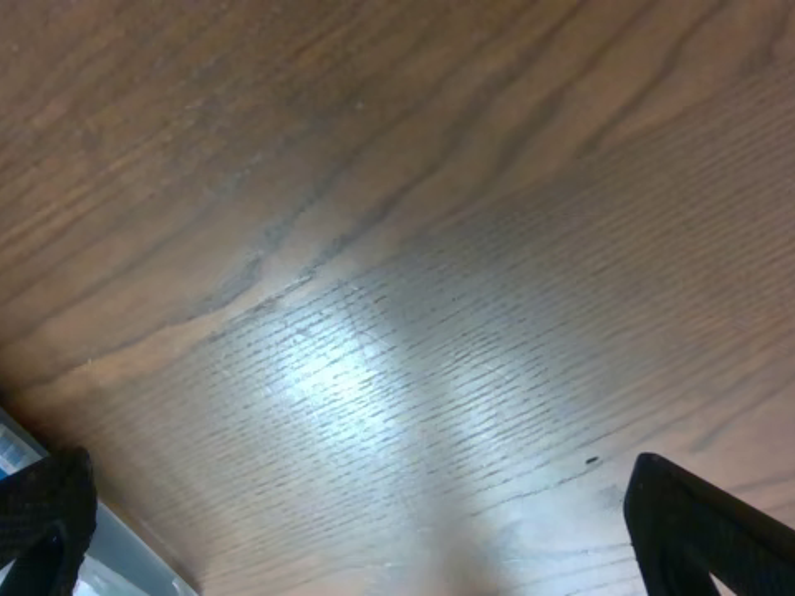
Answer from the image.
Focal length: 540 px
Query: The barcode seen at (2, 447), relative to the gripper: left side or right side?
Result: left
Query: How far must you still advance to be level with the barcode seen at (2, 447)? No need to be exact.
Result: 13 cm
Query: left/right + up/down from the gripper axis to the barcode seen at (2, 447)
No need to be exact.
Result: left 18 cm, down 11 cm
